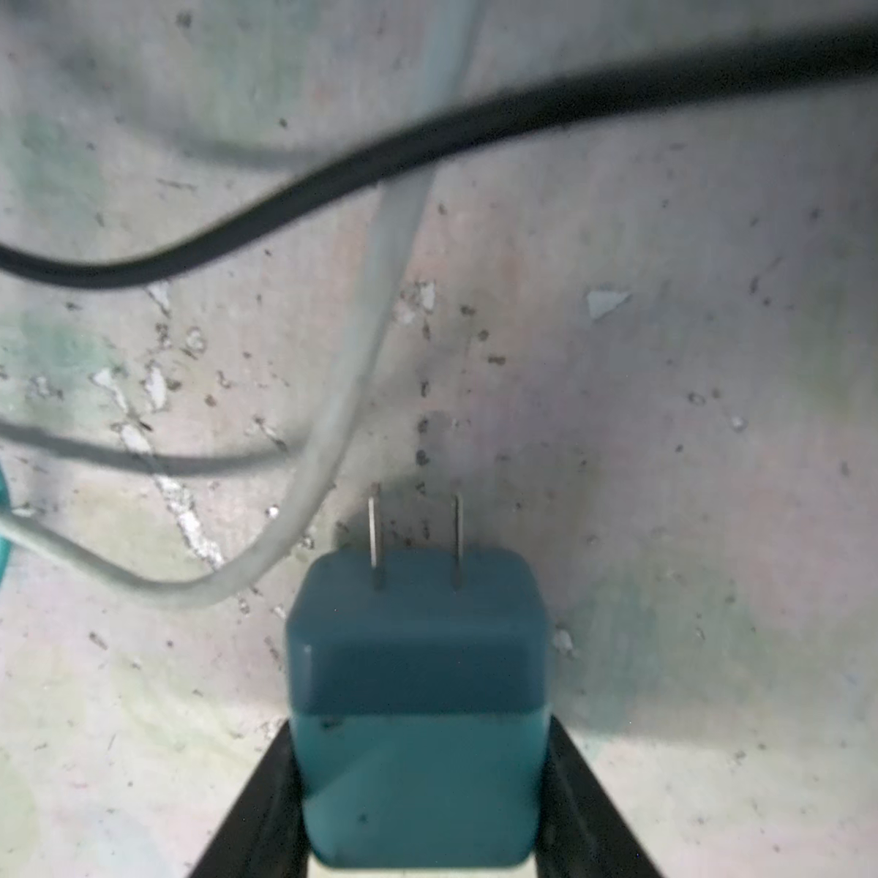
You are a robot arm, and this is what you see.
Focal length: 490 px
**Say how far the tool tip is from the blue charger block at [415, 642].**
3.4 cm

